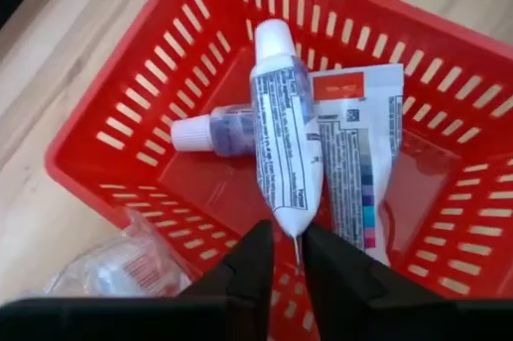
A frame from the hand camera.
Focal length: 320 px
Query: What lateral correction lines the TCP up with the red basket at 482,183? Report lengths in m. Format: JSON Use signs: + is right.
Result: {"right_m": 0.073}
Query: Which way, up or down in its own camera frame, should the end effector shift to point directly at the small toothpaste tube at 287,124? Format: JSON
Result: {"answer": "up"}
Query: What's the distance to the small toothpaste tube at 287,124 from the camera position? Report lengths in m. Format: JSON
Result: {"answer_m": 0.102}
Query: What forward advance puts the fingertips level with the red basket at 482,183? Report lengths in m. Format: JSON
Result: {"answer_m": 0.016}
